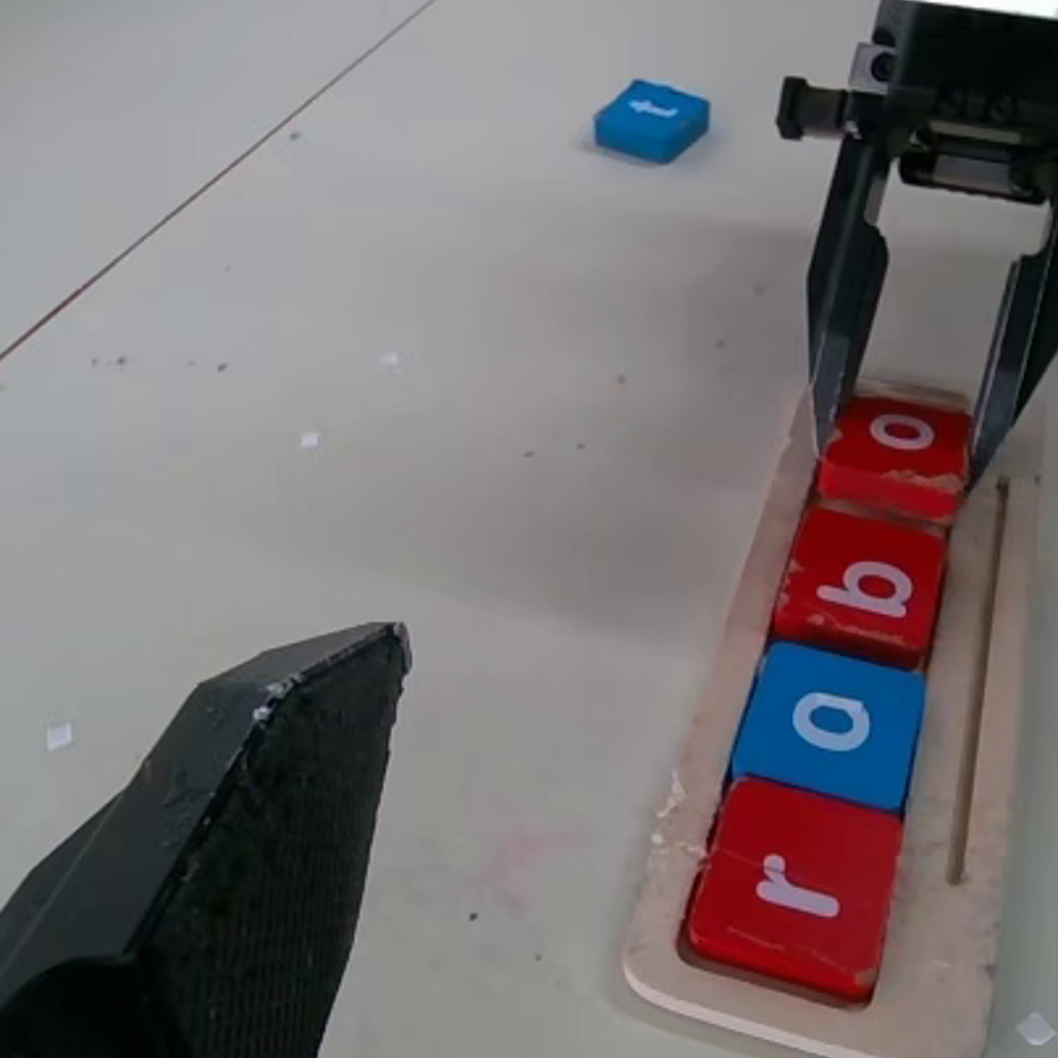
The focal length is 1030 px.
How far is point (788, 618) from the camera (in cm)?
20.2
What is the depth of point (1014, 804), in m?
0.184
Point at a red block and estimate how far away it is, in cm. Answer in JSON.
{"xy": [802, 870], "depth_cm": 16.8}
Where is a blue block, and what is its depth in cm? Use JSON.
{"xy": [830, 725], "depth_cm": 18.6}
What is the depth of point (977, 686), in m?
0.198
